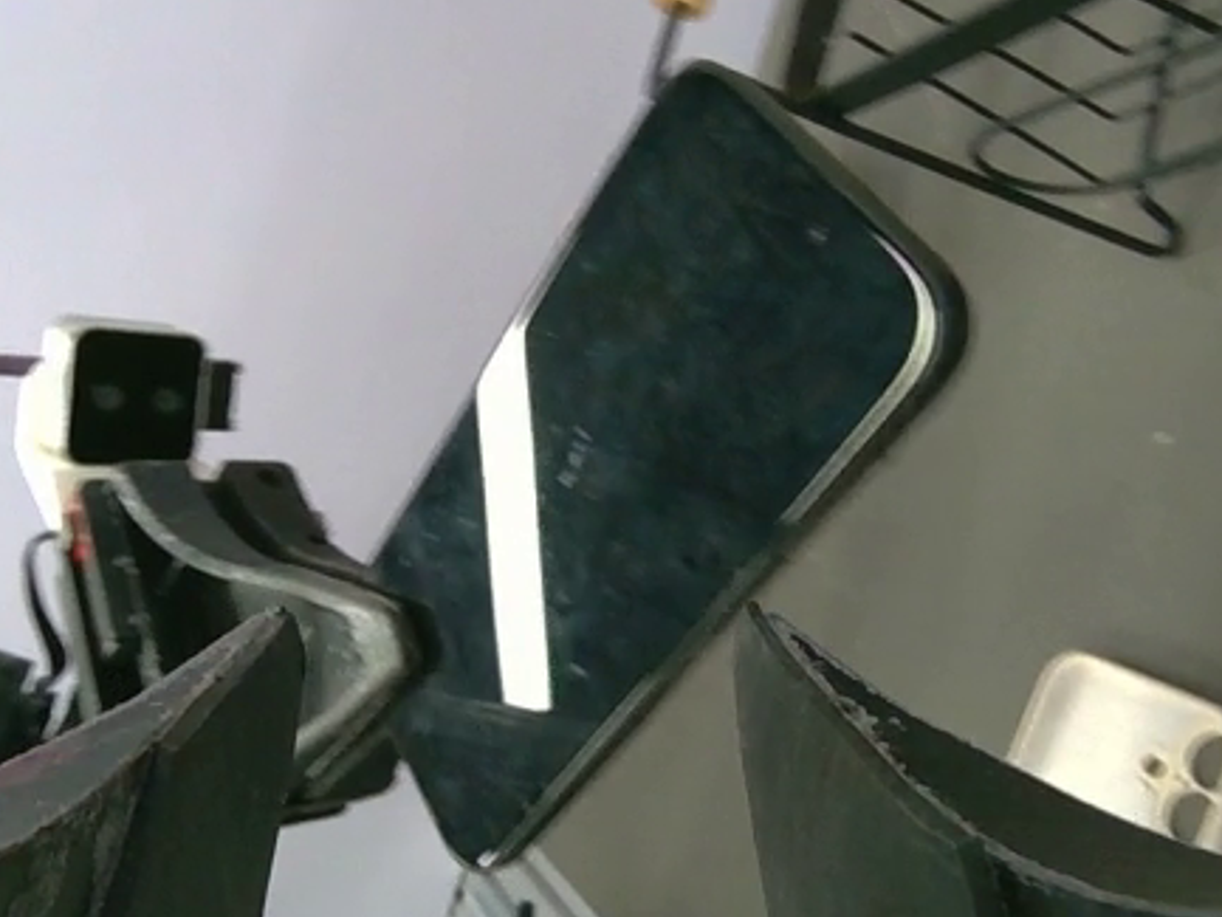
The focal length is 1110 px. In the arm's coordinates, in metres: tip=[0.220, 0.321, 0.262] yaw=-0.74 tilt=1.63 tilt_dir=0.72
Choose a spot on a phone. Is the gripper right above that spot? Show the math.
Phone: pixel (732, 328)
Spot straight below the gripper: right of the image
Offset right in the image ≈ 0.033 m, after correcting for the viewing angle (in raw pixels, the point is left of the landing spot)
Offset up in the image ≈ 0.042 m
Image right, in the arm's axes = (cos(yaw), sin(yaw)) = (cos(-0.74), sin(-0.74)) = (0.738, -0.674)
Image up, in the arm's axes = (-sin(yaw), cos(yaw)) = (0.674, 0.738)
Move = offset right × image right + offset up × image up = 0.033 × (0.738, -0.674) + 0.042 × (0.674, 0.738) = (0.053, 0.009) m
Target = tip + move = (0.220, 0.321) + (0.053, 0.009) = (0.273, 0.330) m
Distance to move = √(0.053² + 0.009²) = 0.054 m
Lined up (within 0.02 m)? 0.054 ≥ 0.02, so no
